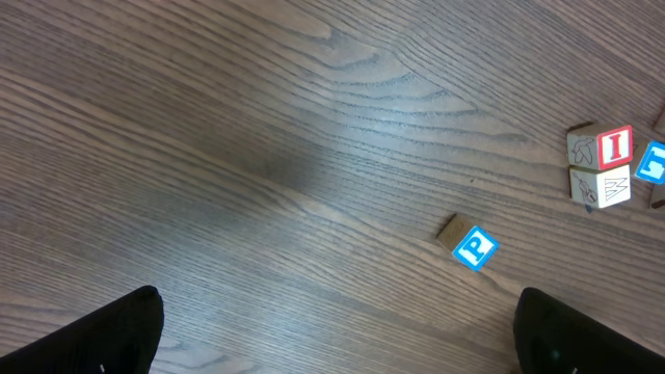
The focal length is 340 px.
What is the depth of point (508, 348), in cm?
33.9
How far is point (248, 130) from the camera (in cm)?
25.5
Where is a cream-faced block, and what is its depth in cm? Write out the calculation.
Location: (599, 187)
Opposite edges: (600, 172), (600, 207)
Span in the image = 207 - 172 = 35 px
Real span: about 3.0 cm
Distance = focal length * real span / span in the image = 340 * 3.0 / 35 = 29.1 cm
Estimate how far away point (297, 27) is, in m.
0.24
